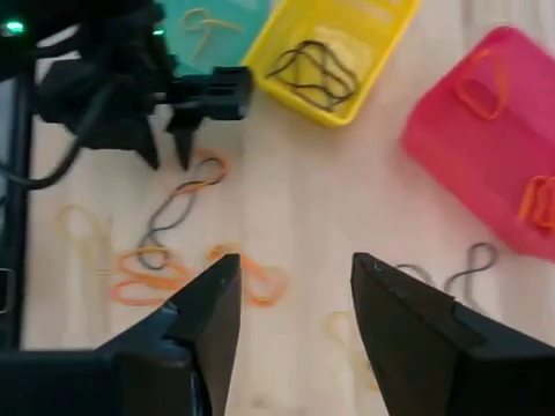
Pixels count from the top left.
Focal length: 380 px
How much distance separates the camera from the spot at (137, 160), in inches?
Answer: 15.5 in
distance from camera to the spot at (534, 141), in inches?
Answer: 15.0 in
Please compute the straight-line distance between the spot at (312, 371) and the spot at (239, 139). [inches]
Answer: 9.5 in
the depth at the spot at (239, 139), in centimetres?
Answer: 39.4 cm
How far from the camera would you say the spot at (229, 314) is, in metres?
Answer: 0.082 m
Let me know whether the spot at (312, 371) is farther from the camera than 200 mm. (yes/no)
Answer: yes
